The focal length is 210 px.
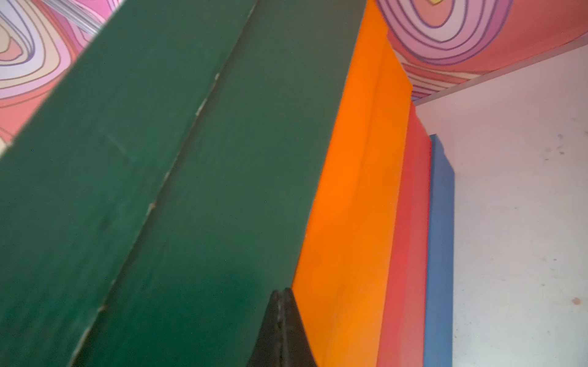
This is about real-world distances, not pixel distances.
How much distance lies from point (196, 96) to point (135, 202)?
4.7cm

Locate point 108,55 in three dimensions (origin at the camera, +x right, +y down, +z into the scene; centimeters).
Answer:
(-6.3, -4.3, 7.3)

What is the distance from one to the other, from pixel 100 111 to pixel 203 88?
3.8 cm

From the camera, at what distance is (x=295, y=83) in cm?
12.9

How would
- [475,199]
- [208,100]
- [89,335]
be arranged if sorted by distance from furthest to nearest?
[475,199], [208,100], [89,335]

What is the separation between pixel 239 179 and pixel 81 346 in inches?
2.83

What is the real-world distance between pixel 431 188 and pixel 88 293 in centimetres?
36.0

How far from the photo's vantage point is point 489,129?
400 mm

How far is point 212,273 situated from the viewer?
89 mm

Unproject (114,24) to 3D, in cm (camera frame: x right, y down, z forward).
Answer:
(-6.2, -5.4, 7.5)

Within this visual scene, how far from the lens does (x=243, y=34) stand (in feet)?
0.355

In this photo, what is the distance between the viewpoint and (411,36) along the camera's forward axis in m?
0.442

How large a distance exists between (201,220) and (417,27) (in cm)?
55.8

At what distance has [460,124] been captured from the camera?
44.6cm

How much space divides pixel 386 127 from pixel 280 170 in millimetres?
132

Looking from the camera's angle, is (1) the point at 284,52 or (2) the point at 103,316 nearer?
(2) the point at 103,316

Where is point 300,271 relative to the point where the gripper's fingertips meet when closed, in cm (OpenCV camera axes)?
(0.8, -0.3, 2.4)

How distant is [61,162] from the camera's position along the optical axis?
0.062 meters

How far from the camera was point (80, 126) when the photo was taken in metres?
0.065

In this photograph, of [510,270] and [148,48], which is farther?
[510,270]

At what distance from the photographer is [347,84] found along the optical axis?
0.163 metres

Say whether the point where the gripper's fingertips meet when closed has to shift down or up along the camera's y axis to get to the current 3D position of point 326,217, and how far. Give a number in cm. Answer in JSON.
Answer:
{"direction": "up", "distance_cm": 3.0}

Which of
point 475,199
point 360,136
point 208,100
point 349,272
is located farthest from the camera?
point 475,199

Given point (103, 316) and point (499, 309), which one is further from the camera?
point (499, 309)

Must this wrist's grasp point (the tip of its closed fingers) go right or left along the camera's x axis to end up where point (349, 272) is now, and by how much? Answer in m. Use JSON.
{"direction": "right", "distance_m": 0.045}

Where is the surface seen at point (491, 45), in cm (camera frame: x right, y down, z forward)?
(40.8, -25.5, 40.7)

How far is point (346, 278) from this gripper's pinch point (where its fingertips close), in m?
0.065
